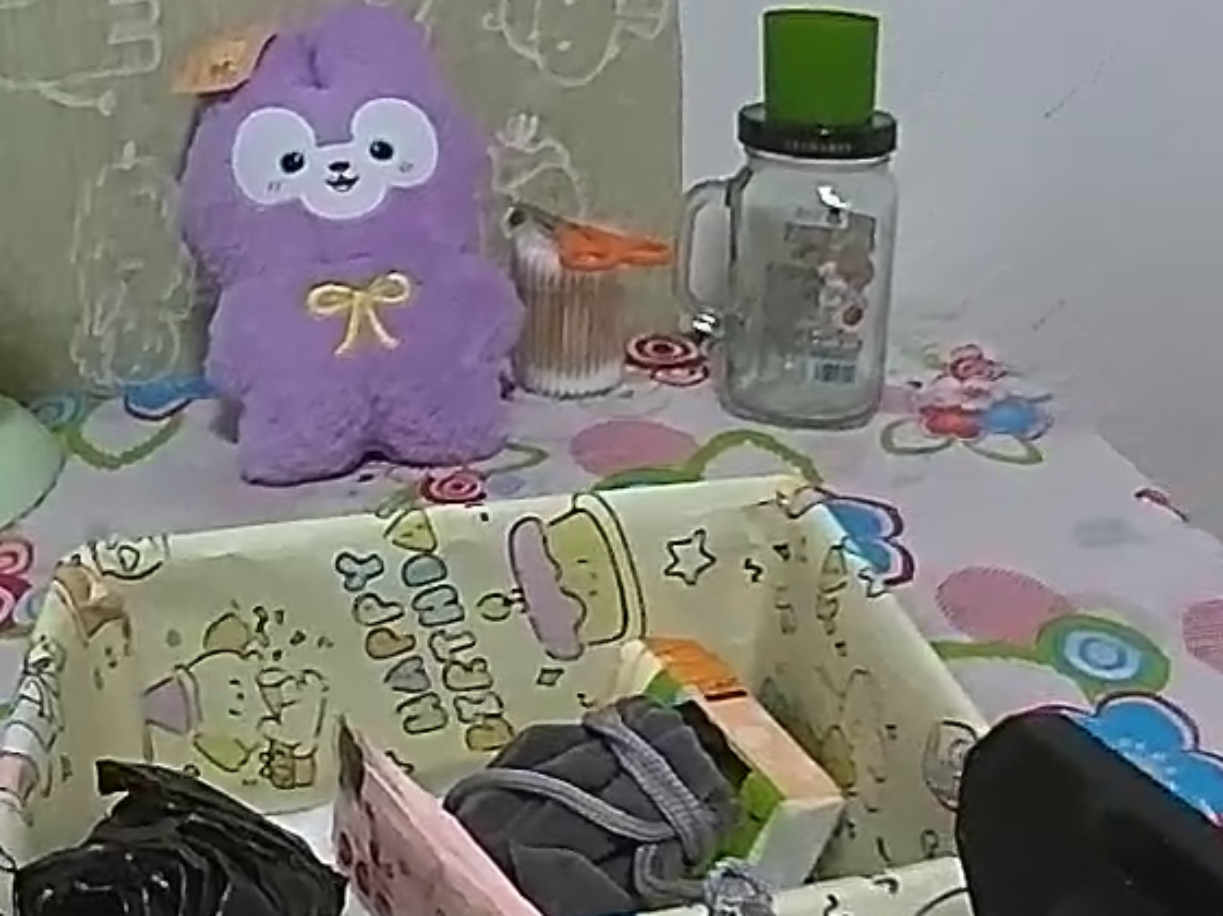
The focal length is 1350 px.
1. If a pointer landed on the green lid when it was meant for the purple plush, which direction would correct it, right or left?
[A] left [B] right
A
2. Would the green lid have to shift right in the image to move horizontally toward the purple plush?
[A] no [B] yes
A
